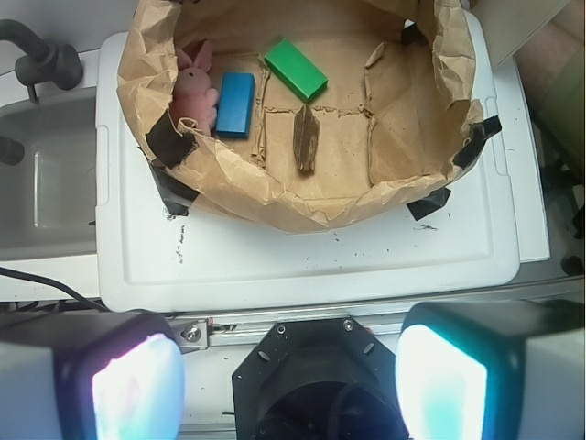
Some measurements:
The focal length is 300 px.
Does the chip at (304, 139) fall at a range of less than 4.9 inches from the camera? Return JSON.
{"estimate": false}
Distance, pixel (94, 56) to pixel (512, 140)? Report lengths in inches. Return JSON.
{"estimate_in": 18.4}
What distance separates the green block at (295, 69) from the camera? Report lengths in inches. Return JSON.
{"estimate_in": 11.5}
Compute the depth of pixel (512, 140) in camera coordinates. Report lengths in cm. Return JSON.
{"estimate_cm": 29.4}
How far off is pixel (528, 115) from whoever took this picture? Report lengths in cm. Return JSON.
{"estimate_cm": 29.6}
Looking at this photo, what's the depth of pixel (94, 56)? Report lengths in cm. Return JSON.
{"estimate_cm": 32.7}
